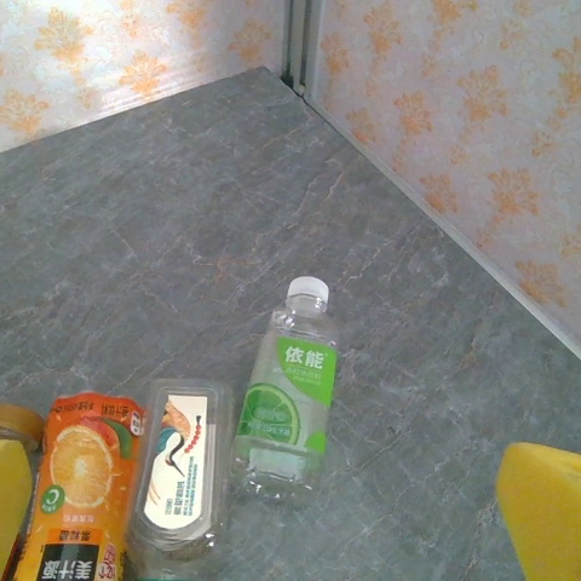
Query: Going left to right through the image, is the orange juice bottle at pixel (74, 544) the first of the white label at pixel (174, 499) and the orange juice bottle at pixel (74, 544) you would count?
Options: no | yes
Result: yes
Query: After a horizontal mirror of the image, is the orange juice bottle at pixel (74, 544) found to the right or left of the white label at pixel (174, 499)?
Options: right | left
Result: right
